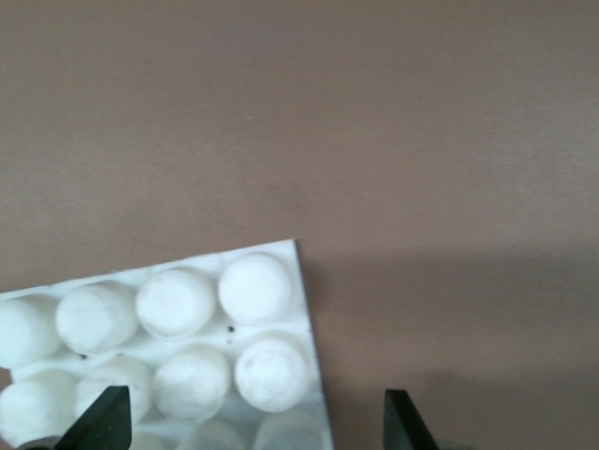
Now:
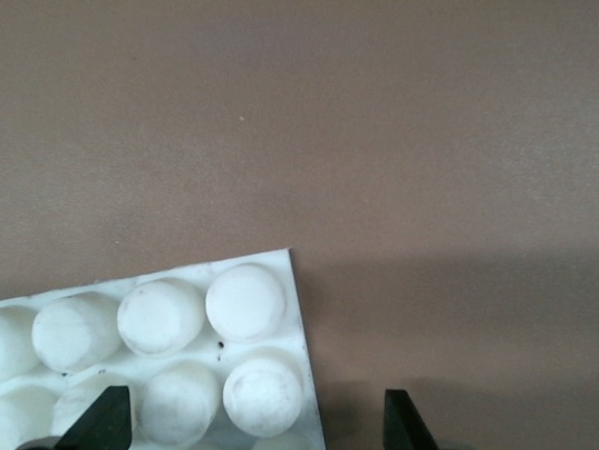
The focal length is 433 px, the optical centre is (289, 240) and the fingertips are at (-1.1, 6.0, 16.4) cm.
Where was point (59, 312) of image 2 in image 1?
[82, 298]
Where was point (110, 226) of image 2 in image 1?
[126, 219]
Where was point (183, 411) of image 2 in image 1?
[198, 389]
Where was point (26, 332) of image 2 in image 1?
[50, 317]
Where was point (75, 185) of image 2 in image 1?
[92, 181]
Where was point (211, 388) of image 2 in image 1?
[223, 368]
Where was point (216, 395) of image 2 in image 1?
[228, 374]
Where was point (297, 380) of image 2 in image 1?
[303, 360]
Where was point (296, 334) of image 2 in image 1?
[302, 318]
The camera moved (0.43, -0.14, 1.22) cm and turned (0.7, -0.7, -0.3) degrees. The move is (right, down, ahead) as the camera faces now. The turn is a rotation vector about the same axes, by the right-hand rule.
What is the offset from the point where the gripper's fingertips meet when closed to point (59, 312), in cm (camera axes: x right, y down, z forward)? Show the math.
Same point in image 1: (82, 298)
Lens distortion: small
With the camera's turn undone = (82, 298) rotated by (-0.7, 0.7, 0.3) degrees = (88, 302)
Shift in x = 88 - 59 = 29 px
Pixels from centre = 88 - 289 = -201 px
Depth = (focal length · move right - pixels from centre · move ahead) / shift = (433 · 0.43 - (-201) · 1.22) / 29 = (186.19 - (-245.22)) / 29 = 431.41 / 29 = 14.9 cm
Right of the camera = (x - centre x) · depth / focal length = (59 - 289) · 14.9 / 433 = -7.9 cm
Down from the camera = (y - centre y) · depth / focal length = (312 - 240) · 14.9 / 433 = 2.5 cm
From the fingertips = (right, down, depth) - fingertips = (-7.9, 2.5, 14.9) - (-1.1, 6.0, 16.4) = (-6.8, -3.5, -1.5) cm
Is that point where the fingertips would close? no
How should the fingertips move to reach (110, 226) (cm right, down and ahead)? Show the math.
Same point in image 1: (126, 219)
Lens distortion: small
With the camera's turn undone = (126, 219) rotated by (-0.7, 0.7, 0.3) degrees = (132, 224)
Shift in x = 132 - 110 = 22 px
Pixels from centre = 132 - 289 = -157 px
Depth = (focal length · move right - pixels from centre · move ahead) / shift = (433 · 0.43 - (-157) · 1.22) / 22 = (186.19 - (-191.54)) / 22 = 377.73 / 22 = 17.2 cm
Right of the camera = (x - centre x) · depth / focal length = (110 - 289) · 17.2 / 433 = -7.1 cm
Down from the camera = (y - centre y) · depth / focal length = (226 - 240) · 17.2 / 433 = -0.6 cm
From the fingertips = (right, down, depth) - fingertips = (-7.1, -0.6, 17.2) - (-1.1, 6.0, 16.4) = (-6.0, -6.6, 0.8) cm
Is that point where the fingertips would close? no
